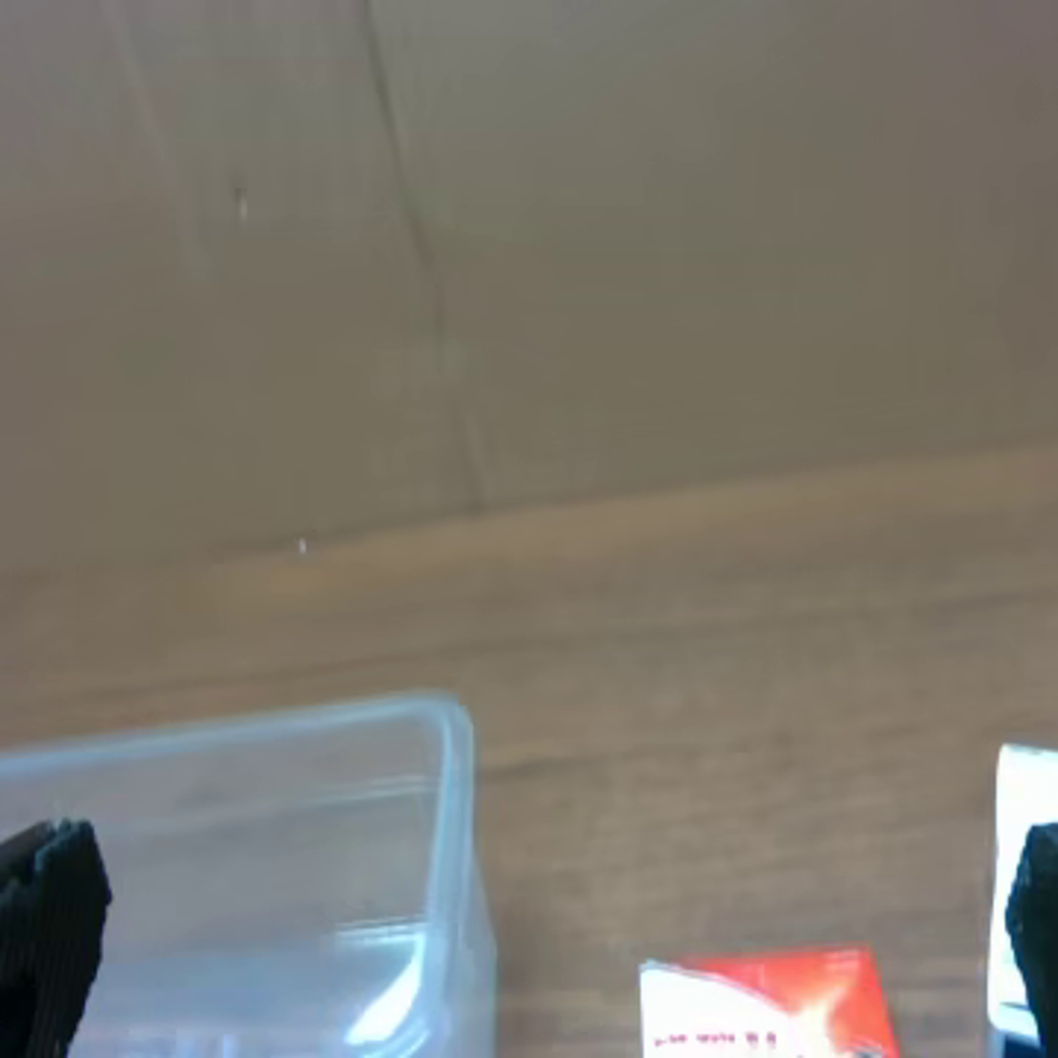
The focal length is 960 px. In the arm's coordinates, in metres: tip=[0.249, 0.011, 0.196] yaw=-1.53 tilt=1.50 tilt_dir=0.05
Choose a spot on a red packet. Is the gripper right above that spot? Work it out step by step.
Red packet: at (783, 1003)
Going straight down, the gripper lands: below the image
Offset right in the image ≈ 0.037 m
Offset up in the image ≈ 0.107 m
Image right, in the arm's axes = (cos(yaw), sin(yaw)) = (cos(-1.53), sin(-1.53)) = (0.041, -0.999)
Image up, in the arm's axes = (-sin(yaw), cos(yaw)) = (0.999, 0.041)
Move = offset right × image right + offset up × image up = 0.037 × (0.041, -0.999) + 0.107 × (0.999, 0.041) = (0.108, -0.033) m
Target = tip + move = (0.249, 0.011) + (0.108, -0.033) = (0.357, -0.022) m
Distance to move = √(0.108² + (-0.033)²) = 0.113 m
Lined up (within 0.02 m)? 0.113 ≥ 0.02, so no
